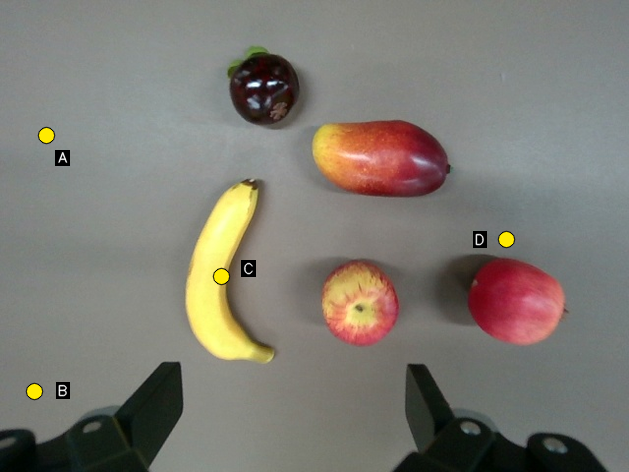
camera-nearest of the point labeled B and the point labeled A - The point labeled A.
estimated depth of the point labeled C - 369 mm.
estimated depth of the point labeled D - 381 mm.
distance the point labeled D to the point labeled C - 286 mm.
